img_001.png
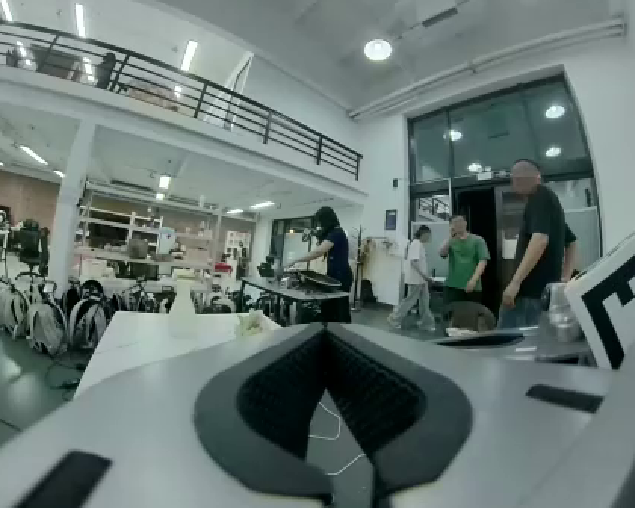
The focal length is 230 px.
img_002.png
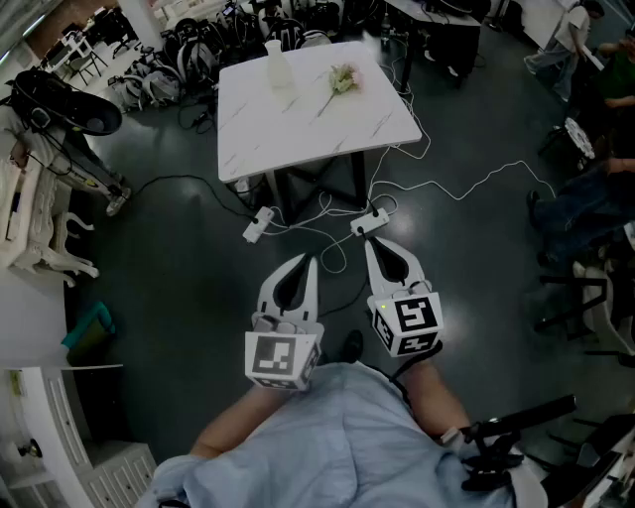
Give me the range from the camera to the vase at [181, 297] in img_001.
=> 75 cm.
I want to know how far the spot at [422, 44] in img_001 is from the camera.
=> 309 cm.
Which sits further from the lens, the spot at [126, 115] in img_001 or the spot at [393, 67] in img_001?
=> The spot at [393, 67] in img_001.
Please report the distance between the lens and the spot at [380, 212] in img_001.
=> 479 cm.
